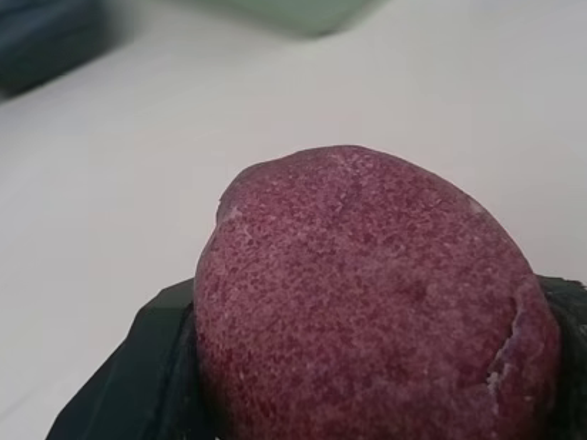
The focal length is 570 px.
Operator: Estimate how far from the lens the dark-red rounded fruit at x=373, y=341 is. Answer in centimeters. Leave out the unit.
Robot: 6
Operator: Pixel x=408, y=281 — depth? Answer in centimeters. Leave out the unit.
Robot: 7
Operator: I wonder if pixel x=331, y=33 is further away from the camera than pixel x=563, y=376.
Robot: Yes.
Operator: Depth of pixel x=90, y=399 from the viewer? Answer in centimeters. Leave out the unit.
Robot: 7
Operator: How far off is pixel x=0, y=0 from whoever took this picture? Answer in centimeters. Leave out the unit.
Robot: 32
